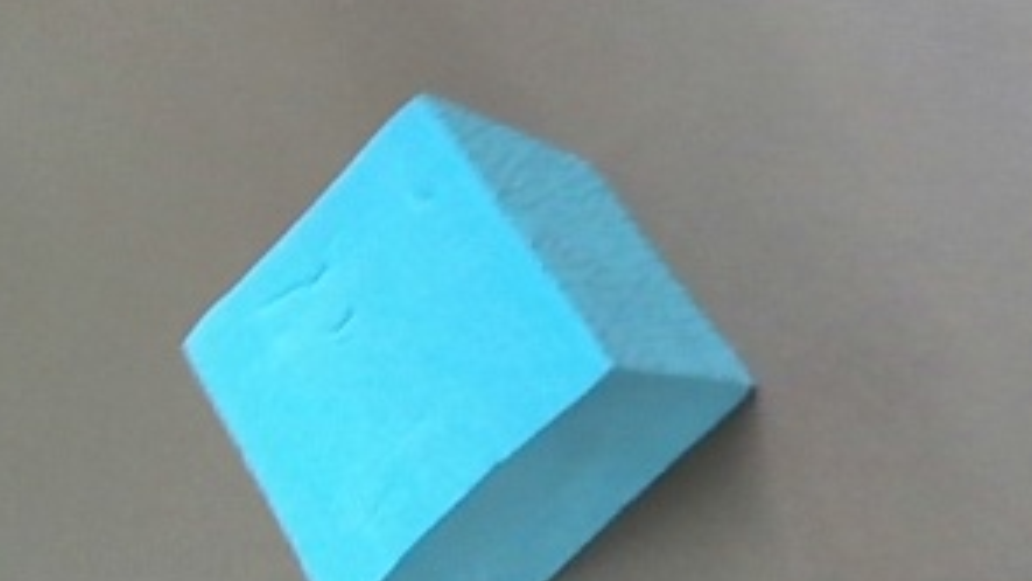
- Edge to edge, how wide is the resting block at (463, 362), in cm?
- That'd be about 8.5 cm.
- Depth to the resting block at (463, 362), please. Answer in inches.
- Depth: 8.4 in.
